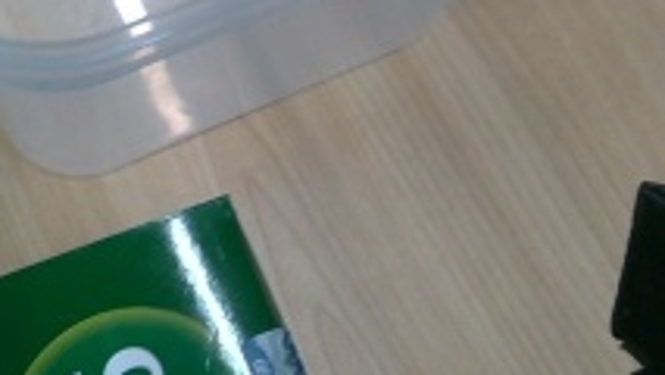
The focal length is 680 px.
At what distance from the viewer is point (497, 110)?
274 millimetres

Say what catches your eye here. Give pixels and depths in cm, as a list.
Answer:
- case wall (123, 54): 14.1 cm

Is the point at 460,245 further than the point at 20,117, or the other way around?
the point at 460,245

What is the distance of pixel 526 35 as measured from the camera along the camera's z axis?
0.942 feet

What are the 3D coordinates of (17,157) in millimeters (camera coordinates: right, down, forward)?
(-107, -10, 219)

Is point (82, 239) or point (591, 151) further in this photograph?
point (591, 151)

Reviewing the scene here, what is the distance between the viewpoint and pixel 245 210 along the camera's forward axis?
236 millimetres

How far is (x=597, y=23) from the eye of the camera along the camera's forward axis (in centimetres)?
29.8

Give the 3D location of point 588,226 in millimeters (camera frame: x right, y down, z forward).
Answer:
(94, 14, 271)

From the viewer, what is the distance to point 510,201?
0.869 feet

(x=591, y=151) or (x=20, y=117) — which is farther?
(x=591, y=151)

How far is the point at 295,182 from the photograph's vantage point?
0.801 feet

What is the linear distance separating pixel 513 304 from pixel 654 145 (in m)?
0.092

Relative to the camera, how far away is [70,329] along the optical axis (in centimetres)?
14.4

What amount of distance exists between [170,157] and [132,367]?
10.3cm

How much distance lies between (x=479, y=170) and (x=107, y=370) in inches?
6.51

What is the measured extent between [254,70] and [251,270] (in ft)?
0.271

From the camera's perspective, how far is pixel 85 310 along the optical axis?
0.146 metres
